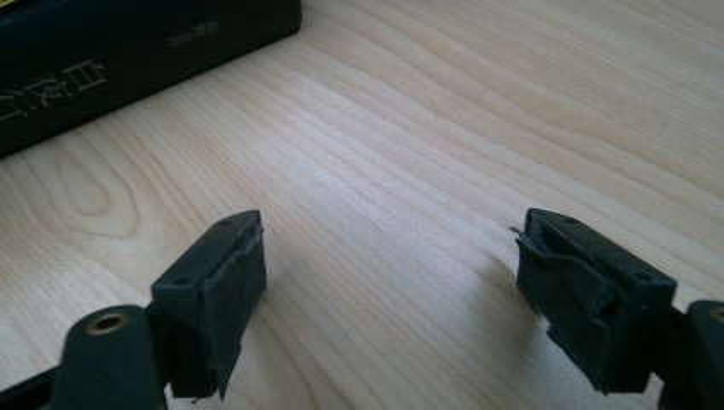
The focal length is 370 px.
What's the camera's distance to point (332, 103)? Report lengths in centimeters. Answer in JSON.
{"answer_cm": 13.9}
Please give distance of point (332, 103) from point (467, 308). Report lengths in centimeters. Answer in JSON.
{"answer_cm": 8.6}
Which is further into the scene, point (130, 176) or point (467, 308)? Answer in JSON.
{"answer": "point (130, 176)"}
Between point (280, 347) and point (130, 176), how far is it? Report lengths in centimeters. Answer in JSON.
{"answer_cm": 7.7}
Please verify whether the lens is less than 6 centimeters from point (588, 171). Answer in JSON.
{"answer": false}
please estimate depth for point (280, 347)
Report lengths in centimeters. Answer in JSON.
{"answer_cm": 9.6}
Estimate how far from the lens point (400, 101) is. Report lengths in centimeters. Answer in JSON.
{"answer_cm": 14.0}
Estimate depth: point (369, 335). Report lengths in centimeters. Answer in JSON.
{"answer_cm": 9.8}
